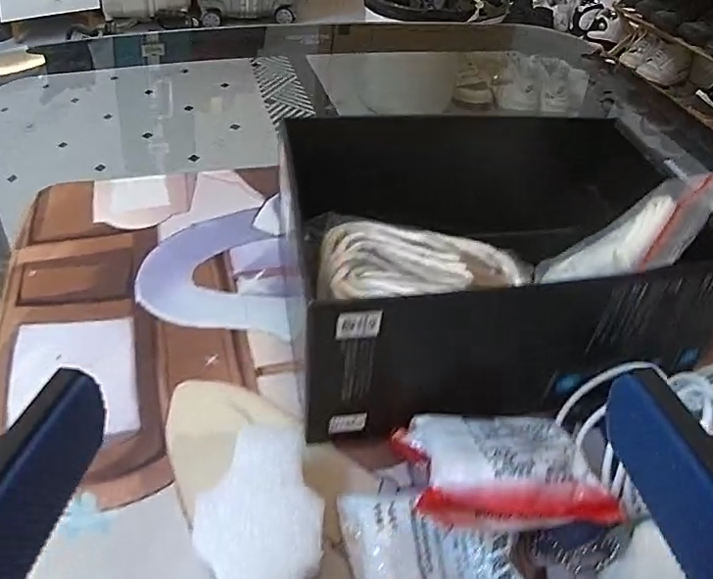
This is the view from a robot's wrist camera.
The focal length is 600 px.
Locate the black box with one point. Answer: [519, 361]
distance camera the red seal at [632, 233] Answer: Approx. 21.4 cm
Find a red-sealed bag. Give the pixel, then the depth in centimeters. Answer: [499, 468], 16.8 cm
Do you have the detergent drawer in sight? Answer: No
